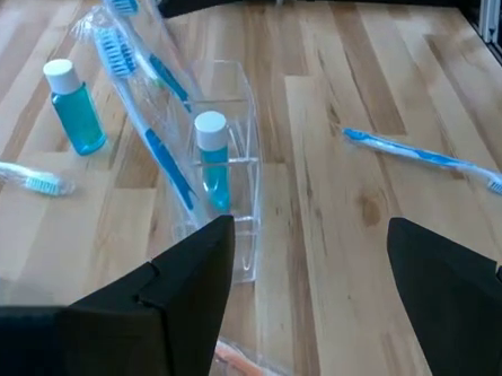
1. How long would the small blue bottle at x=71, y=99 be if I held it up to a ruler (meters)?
0.091 m
